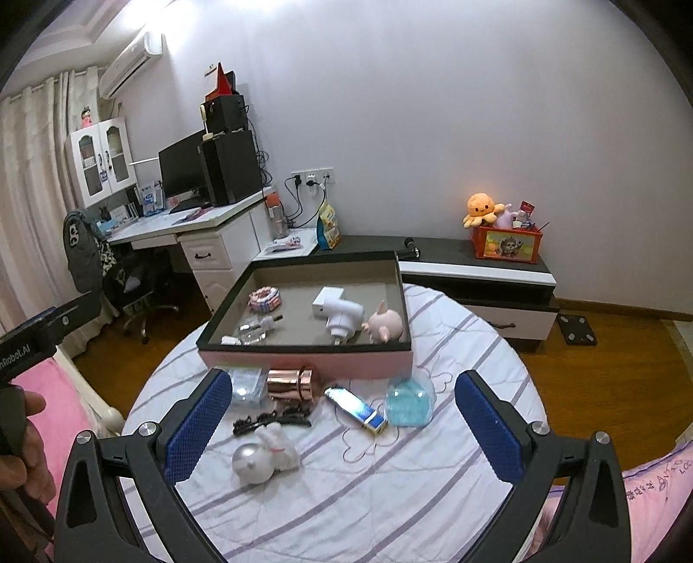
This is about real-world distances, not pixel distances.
> What's the length of the vector from the spot at (x=340, y=325) to the spot at (x=539, y=282)?
1030 millimetres
> Which is the more faraway one, the spot at (x=376, y=509) or the spot at (x=441, y=281)?
the spot at (x=441, y=281)
> Guess how far the spot at (x=232, y=438) is from the lens.
261 millimetres
> From the spot at (x=441, y=281), how far is the spot at (x=232, y=438)?
1016 millimetres
> Is the gap between the camera and the spot at (x=131, y=373) smaller than 3000 millimetres? True or false?
true
> Which is nearer to the camera, would you say: the spot at (x=188, y=448) or the spot at (x=539, y=282)?
the spot at (x=188, y=448)
> Find the distance between the spot at (x=188, y=448) and the spot at (x=131, y=373).
1862 millimetres
> From this vantage point, how far off is the spot at (x=340, y=325)?
350 millimetres
